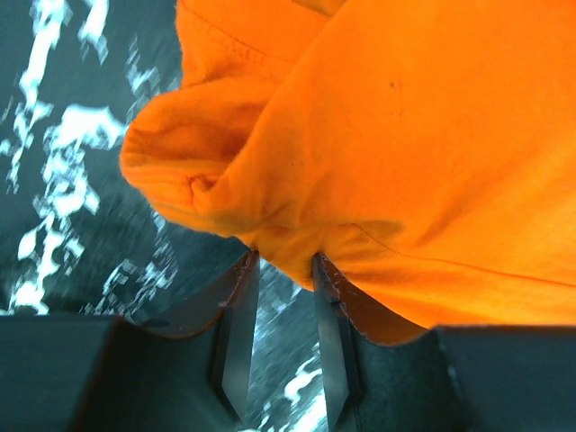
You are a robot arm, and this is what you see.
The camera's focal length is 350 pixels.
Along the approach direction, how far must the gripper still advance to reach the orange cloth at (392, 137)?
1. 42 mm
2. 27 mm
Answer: 2.
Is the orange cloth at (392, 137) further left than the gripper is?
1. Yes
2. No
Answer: 2.
